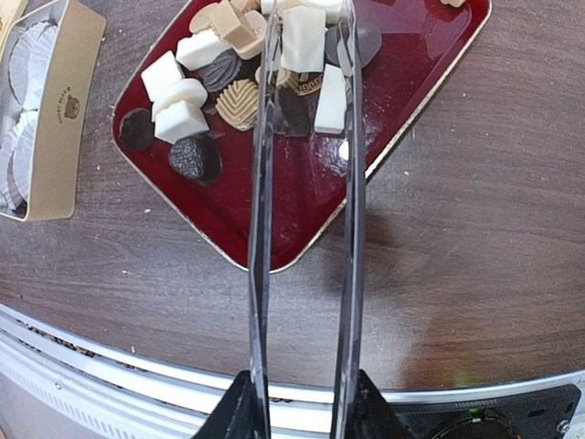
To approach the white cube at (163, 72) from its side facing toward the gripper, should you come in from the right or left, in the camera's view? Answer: right
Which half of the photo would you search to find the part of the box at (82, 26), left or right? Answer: left
